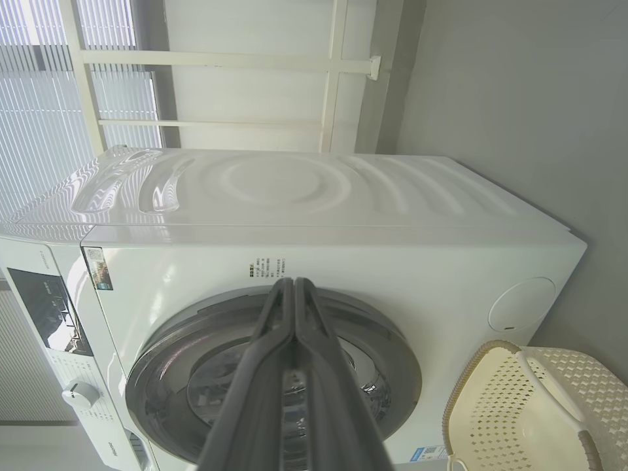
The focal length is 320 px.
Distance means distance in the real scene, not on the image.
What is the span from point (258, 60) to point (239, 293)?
3.378 feet

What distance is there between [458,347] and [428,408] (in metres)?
0.152

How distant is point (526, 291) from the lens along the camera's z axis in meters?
0.490

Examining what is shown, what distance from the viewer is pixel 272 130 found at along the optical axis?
50.80 inches

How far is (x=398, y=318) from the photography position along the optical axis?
0.480 metres

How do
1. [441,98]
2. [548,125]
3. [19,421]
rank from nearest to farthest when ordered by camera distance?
[548,125] → [441,98] → [19,421]

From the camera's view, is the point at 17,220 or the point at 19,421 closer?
the point at 17,220

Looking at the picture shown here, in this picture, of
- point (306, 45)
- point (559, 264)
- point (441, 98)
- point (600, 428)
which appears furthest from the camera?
point (306, 45)

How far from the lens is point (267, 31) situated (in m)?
1.155

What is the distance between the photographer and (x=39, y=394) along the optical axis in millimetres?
1806

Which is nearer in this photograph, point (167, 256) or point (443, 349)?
point (167, 256)

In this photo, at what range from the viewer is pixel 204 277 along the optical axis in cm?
41.3

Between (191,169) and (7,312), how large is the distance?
1.776 meters

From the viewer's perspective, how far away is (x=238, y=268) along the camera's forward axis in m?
0.414

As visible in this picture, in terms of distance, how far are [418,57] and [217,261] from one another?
1026mm

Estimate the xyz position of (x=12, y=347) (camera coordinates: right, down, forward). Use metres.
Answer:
(-1.760, 0.648, 1.627)

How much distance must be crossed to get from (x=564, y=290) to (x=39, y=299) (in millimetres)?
809

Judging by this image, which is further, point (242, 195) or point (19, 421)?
point (19, 421)

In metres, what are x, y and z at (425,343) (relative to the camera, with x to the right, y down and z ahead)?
(0.174, 0.170, 0.507)

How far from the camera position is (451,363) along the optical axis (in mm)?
535

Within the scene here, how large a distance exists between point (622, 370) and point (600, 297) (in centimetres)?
10.1

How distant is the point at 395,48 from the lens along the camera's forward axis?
107.3 centimetres

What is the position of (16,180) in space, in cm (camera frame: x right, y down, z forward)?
(-129.3, -24.4, 127.2)
